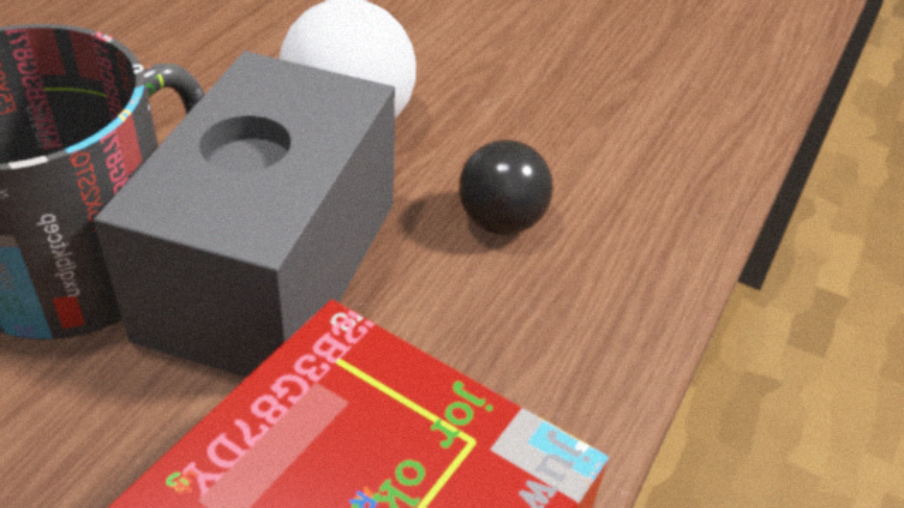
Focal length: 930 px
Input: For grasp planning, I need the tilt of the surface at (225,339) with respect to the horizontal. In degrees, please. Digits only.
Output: 90
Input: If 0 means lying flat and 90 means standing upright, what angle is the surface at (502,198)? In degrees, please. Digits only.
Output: 63
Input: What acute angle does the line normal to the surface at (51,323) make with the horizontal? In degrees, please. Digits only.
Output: 2
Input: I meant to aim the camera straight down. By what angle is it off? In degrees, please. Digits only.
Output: 45
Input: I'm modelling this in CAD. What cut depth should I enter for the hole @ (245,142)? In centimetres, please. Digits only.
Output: 1.2
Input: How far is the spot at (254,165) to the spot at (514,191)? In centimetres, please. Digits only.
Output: 11.0
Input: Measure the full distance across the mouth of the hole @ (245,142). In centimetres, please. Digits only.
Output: 3.5
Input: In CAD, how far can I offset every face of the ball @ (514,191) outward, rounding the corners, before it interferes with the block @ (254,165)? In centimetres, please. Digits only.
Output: 3.0
